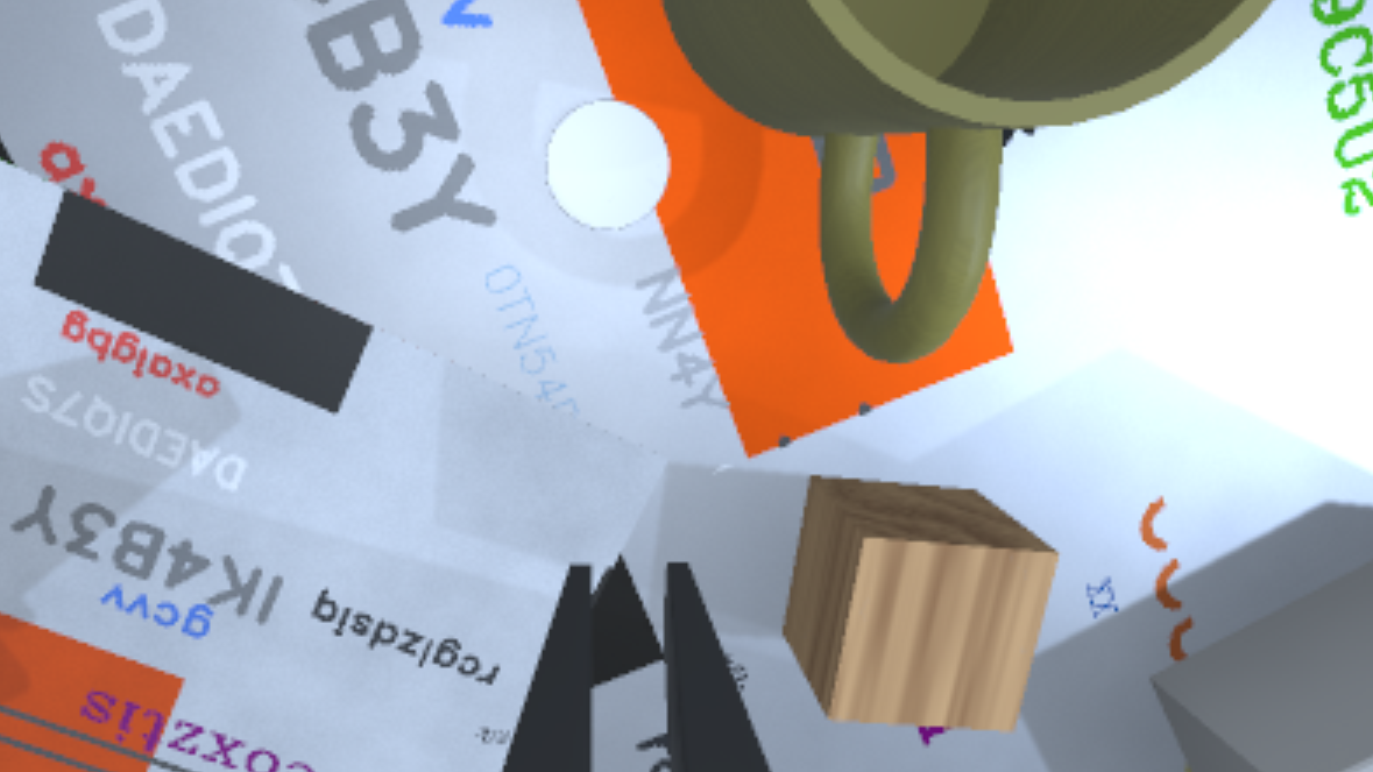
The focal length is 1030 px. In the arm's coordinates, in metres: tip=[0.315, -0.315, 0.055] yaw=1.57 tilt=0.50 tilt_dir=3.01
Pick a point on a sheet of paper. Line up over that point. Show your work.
Sheet of paper: pixel (89, 647)
Spot straight below the gripper: (590, 421)
Offset right in the picture ~ -0.114 m
Offset up in the picture ~ -0.050 m
Picture right, in the arm's axes = (cos(yaw), sin(yaw)) = (cos(1.57), sin(1.57)) = (0.001, 1.000)
Picture up, in the arm's axes = (-sin(yaw), cos(yaw)) = (-1.000, 0.001)
Move = offset right * picture right + offset up * picture up = -0.114 * (0.001, 1.000) + (-0.050) * (-1.000, 0.001) = (0.050, -0.114) m
New position = tip + move = (0.315, -0.315) + (0.050, -0.114) = (0.365, -0.429) m
Length of the move = sqrt(0.050**2 + (-0.114)**2) = 0.124 m
Lined up before the move (within 0.02 m)? 0.124 >= 0.02, so no
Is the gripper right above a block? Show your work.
Block: pixel (917, 606)
Spot straight below the gripper: (590, 421)
Offset right in the picture ~ 0.062 m
Offset up in the picture ~ -0.029 m
Picture right, in the arm's axes = (cos(yaw), sin(yaw)) = (cos(1.57), sin(1.57)) = (0.001, 1.000)
Picture up, in the arm's axes = (-sin(yaw), cos(yaw)) = (-1.000, 0.001)
Move = offset right * picture right + offset up * picture up = 0.062 * (0.001, 1.000) + (-0.029) * (-1.000, 0.001) = (0.029, 0.062) m
New position = tip + move = (0.315, -0.315) + (0.029, 0.062) = (0.344, -0.253) m
Length of the move = sqrt(0.029**2 + 0.062**2) = 0.068 m
Lined up (within 0.02 m)? 0.068 >= 0.02, so no
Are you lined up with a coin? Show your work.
Coin: pixel (606, 165)
Spot straight below the gripper: (590, 421)
Offset right in the picture ~ 0.004 m
Offset up in the picture ~ 0.054 m
Picture right, in the arm's axes = (cos(yaw), sin(yaw)) = (cos(1.57), sin(1.57)) = (0.001, 1.000)
Picture up, in the arm's axes = (-sin(yaw), cos(yaw)) = (-1.000, 0.001)
Move = offset right * picture right + offset up * picture up = 0.004 * (0.001, 1.000) + 0.054 * (-1.000, 0.001) = (-0.054, 0.004) m
New position = tip + move = (0.315, -0.315) + (-0.054, 0.004) = (0.261, -0.311) m
Length of the move = sqrt((-0.054)**2 + 0.004**2) = 0.054 m
Lined up (within 0.02 m)? 0.054 >= 0.02, so no
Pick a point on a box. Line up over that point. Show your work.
Box: pixel (1367, 752)
Spot straight below the gripper: (590, 421)
Offset right in the picture ~ 0.155 m
Offset up in the picture ~ -0.060 m
Picture right, in the arm's axes = (cos(yaw), sin(yaw)) = (cos(1.57), sin(1.57)) = (0.001, 1.000)
Picture up, in the arm's axes = (-sin(yaw), cos(yaw)) = (-1.000, 0.001)
Move = offset right * picture right + offset up * picture up = 0.155 * (0.001, 1.000) + (-0.060) * (-1.000, 0.001) = (0.060, 0.155) m
New position = tip + move = (0.315, -0.315) + (0.060, 0.155) = (0.375, -0.160) m
Length of the move = sqrt(0.060**2 + 0.155**2) = 0.166 m
Lined up before the move (within 0.02 m)? 0.166 >= 0.02, so no
